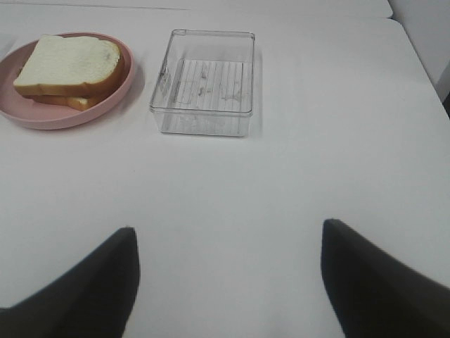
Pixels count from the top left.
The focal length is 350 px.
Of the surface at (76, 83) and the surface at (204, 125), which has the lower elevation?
surface at (204, 125)
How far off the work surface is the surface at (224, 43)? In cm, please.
2.9
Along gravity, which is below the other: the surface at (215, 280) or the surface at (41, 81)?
surface at (215, 280)
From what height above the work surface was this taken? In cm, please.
34.5
